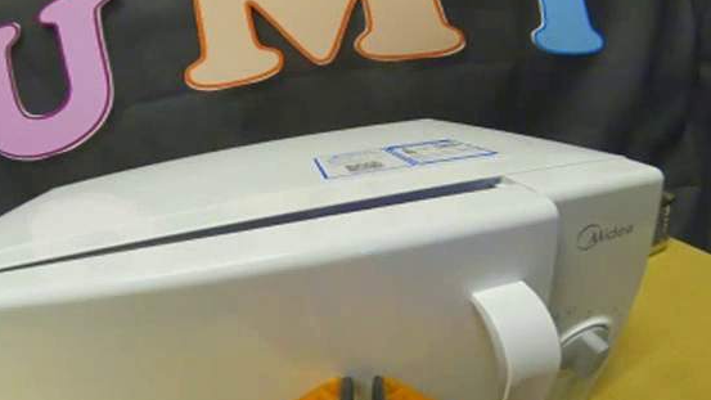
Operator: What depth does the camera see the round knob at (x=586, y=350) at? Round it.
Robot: From the viewpoint of this photo, the round knob at (x=586, y=350) is 16 cm away.
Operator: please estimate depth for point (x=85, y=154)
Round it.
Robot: Looking through the camera, point (x=85, y=154) is about 45 cm away.
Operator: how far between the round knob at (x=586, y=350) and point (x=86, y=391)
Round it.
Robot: Going straight from the round knob at (x=586, y=350) to point (x=86, y=391) covers 22 cm.
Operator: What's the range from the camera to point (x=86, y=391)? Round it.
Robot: In camera coordinates, point (x=86, y=391) has a depth of 12 cm.
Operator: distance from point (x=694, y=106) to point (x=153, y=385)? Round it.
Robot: A straight line from point (x=694, y=106) to point (x=153, y=385) would be 80 cm long.
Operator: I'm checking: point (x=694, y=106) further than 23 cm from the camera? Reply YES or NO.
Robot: YES
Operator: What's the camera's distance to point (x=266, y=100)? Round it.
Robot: The camera sees point (x=266, y=100) at a depth of 48 cm.
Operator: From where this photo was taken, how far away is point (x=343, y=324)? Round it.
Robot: The camera is separated from point (x=343, y=324) by 12 cm.
